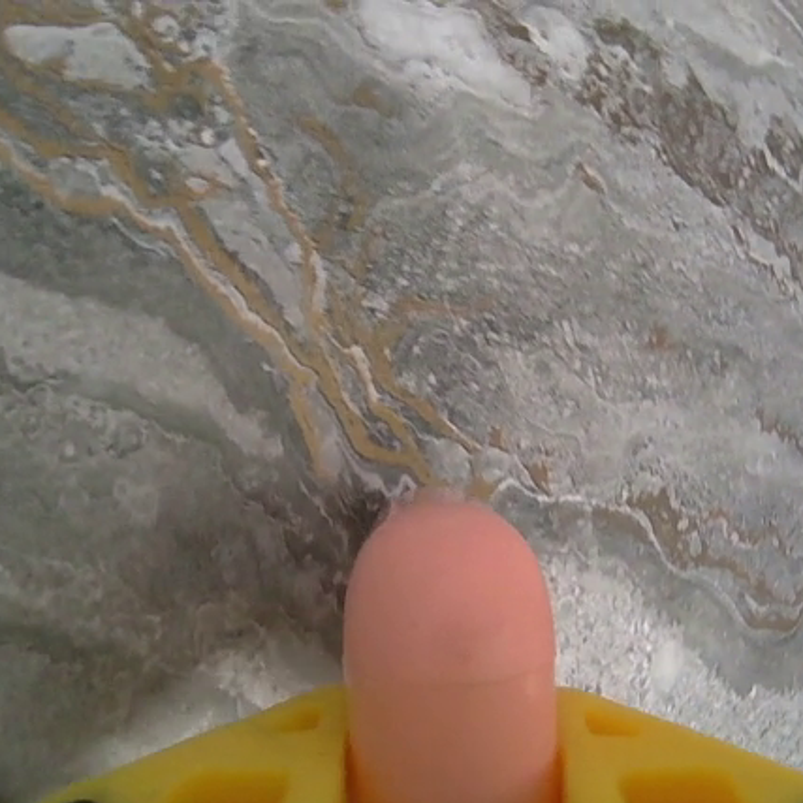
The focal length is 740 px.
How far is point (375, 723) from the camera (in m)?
0.075
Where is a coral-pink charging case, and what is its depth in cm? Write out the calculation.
Location: (450, 659)
Edges: (349, 700), (556, 695)
Apparent size = sqrt((556 - 349)^2 + (700 - 695)^2) = 207 px
True size: about 2.2 cm
Depth = focal length * true size / apparent size = 740 * 2.2 / 207 = 7.9 cm
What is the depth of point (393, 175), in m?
0.124
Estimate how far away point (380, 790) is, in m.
0.075
